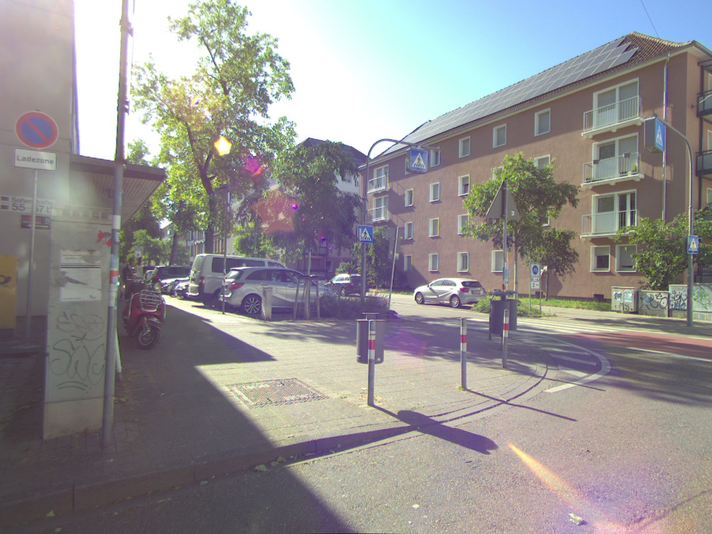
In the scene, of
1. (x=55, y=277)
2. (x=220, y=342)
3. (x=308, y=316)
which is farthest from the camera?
(x=308, y=316)

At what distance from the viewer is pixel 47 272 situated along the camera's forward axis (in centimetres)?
358

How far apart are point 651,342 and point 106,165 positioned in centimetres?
1326

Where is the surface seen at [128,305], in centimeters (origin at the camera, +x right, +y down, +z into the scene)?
(-376, 61, 720)

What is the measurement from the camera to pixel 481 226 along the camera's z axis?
64.5ft

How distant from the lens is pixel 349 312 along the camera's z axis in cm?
1389

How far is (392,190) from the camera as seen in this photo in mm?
40634

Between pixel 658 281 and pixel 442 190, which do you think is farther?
pixel 442 190

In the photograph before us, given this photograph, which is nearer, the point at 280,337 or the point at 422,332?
the point at 280,337

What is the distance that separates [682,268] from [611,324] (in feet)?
35.2

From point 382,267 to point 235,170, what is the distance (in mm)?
16851

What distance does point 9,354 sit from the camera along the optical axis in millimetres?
6627

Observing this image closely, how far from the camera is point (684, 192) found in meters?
21.2

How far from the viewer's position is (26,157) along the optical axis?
23.5ft

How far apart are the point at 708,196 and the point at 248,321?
24775mm

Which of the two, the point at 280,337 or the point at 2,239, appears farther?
the point at 2,239

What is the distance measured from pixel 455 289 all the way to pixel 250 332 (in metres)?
14.0

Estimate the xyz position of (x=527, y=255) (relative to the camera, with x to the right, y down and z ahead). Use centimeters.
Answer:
(778, -52, 1989)

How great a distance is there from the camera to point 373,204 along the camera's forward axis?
143 ft

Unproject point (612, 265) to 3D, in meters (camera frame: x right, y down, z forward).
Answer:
(13.85, -0.05, 23.74)

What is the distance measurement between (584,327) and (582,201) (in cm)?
1503

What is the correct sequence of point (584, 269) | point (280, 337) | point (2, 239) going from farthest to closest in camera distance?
1. point (584, 269)
2. point (2, 239)
3. point (280, 337)

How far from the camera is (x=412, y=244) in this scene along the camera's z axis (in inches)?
1493
